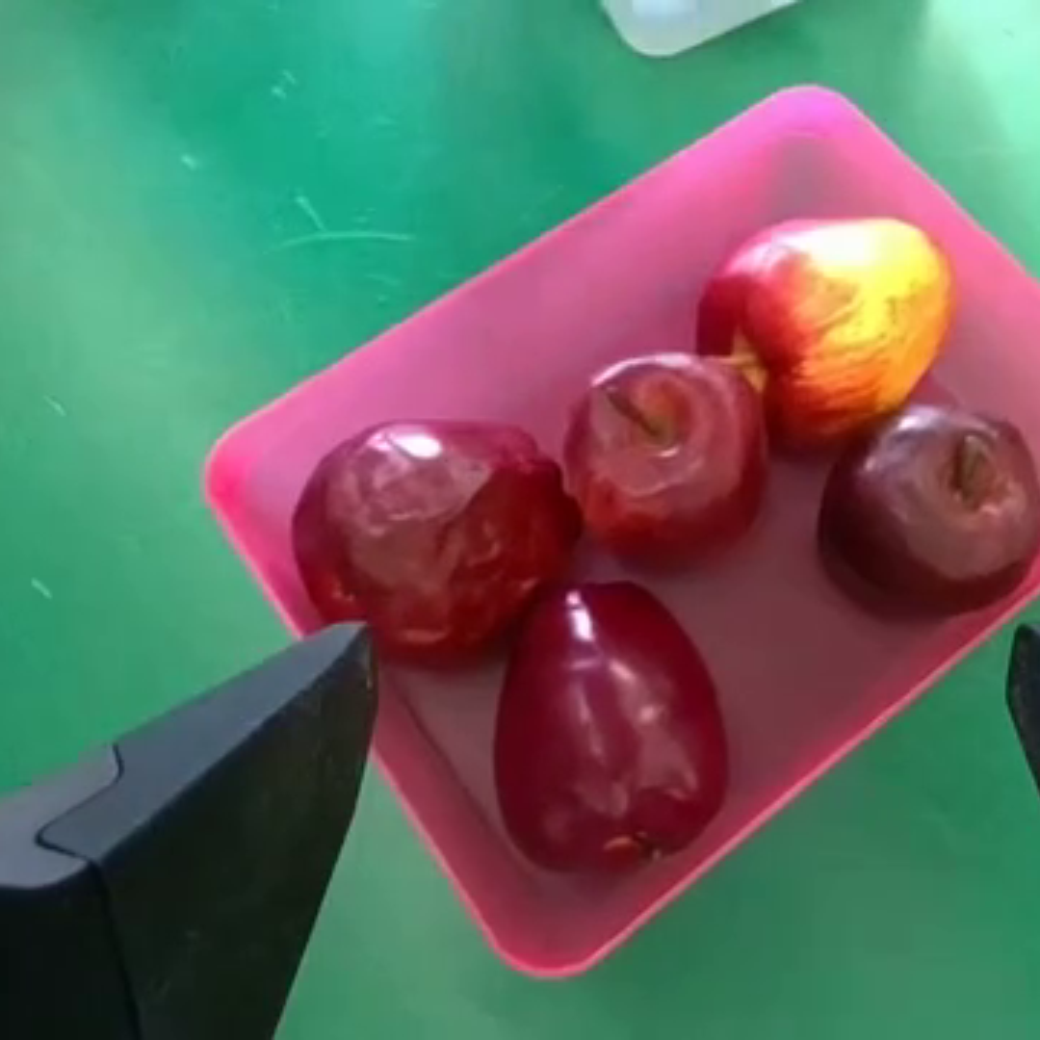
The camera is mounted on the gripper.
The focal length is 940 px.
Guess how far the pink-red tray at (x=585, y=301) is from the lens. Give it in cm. I'd say 34.4 cm.
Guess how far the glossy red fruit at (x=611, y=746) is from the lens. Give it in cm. I'd say 26.0 cm.
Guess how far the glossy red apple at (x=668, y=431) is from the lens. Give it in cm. I'd say 27.9 cm.
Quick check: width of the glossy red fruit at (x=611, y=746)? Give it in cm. Around 6.6 cm across.
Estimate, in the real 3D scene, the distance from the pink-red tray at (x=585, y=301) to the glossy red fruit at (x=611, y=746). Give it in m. My estimate is 0.165 m.
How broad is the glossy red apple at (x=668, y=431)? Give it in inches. Maybe 2.4 in.
